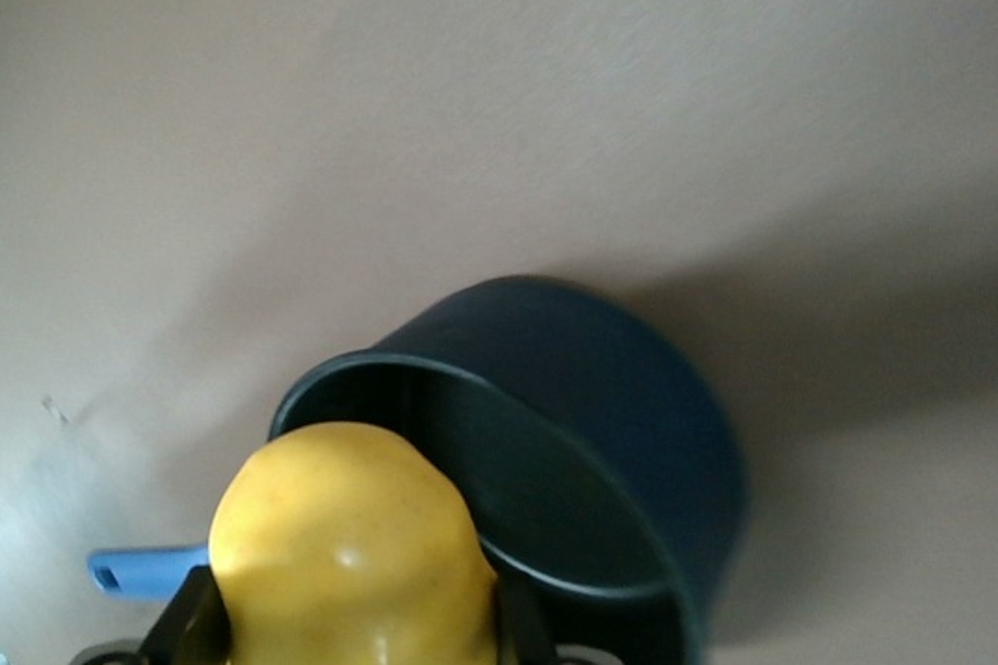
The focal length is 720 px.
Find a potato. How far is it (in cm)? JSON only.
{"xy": [354, 610], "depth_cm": 13.0}
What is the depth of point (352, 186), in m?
0.322
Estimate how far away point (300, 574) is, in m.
0.132
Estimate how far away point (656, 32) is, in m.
0.225
